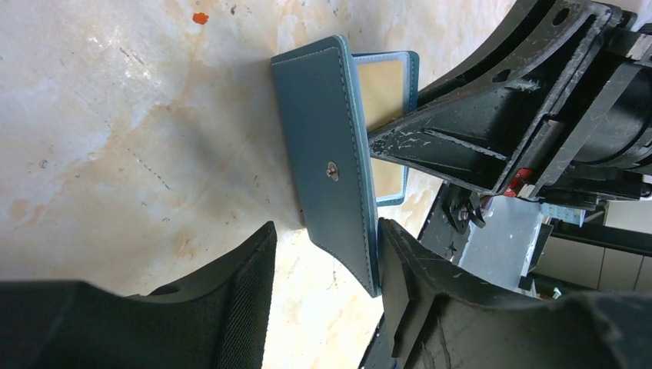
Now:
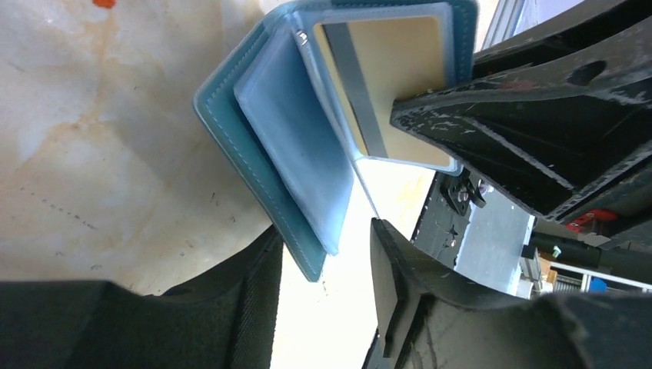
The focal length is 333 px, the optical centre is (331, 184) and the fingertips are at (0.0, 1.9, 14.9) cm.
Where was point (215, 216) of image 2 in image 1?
[255, 195]
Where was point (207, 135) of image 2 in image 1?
[256, 128]
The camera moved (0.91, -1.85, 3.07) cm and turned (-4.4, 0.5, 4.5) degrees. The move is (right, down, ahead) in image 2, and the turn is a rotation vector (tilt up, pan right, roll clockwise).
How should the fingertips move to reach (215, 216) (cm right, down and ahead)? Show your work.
In image 1: (255, 195)
Lens distortion: small
With the camera's turn undone = (255, 195) rotated by (4.4, -0.5, -4.5) degrees = (252, 175)
Shift in y = 175 - 216 = -41 px
Pixels from centre = 175 - 184 = -9 px
Depth = (focal length * move down - pixels from centre * move ahead) / shift = (333 * (-1.85) - (-9) * 3.07) / (-41) = (-616.05 - (-27.63)) / (-41) = -588.42 / (-41) = 14.4 cm
Right of the camera = (x - centre x) * depth / focal length = (215 - 331) * 14.4 / 333 = -5.0 cm
Down from the camera = (y - centre y) * depth / focal length = (216 - 184) * 14.4 / 333 = 1.4 cm
From the fingertips = (right, down, depth) - fingertips = (-5.0, 1.4, 14.4) - (0.0, 1.9, 14.9) = (-5.0, -0.5, -0.5) cm
Would closing now pinch that exact spot? maybe
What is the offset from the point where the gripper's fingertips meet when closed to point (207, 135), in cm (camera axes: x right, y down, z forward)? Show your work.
In image 1: (256, 128)
Lens distortion: small
With the camera's turn undone = (256, 128) rotated by (4.4, -0.5, -4.5) degrees = (247, 108)
Shift in x = 247 - 207 = 40 px
Pixels from centre = 247 - 331 = -84 px
Depth = (focal length * move right - pixels from centre * move ahead) / shift = (333 * 0.91 - (-84) * 3.07) / 40 = (303.03 - (-257.88)) / 40 = 560.91 / 40 = 14.0 cm
Right of the camera = (x - centre x) * depth / focal length = (207 - 331) * 14.0 / 333 = -5.2 cm
Down from the camera = (y - centre y) * depth / focal length = (135 - 184) * 14.0 / 333 = -2.1 cm
From the fingertips = (right, down, depth) - fingertips = (-5.2, -2.1, 14.0) - (0.0, 1.9, 14.9) = (-5.2, -4.0, -0.9) cm
Would closing now pinch that exact spot? no
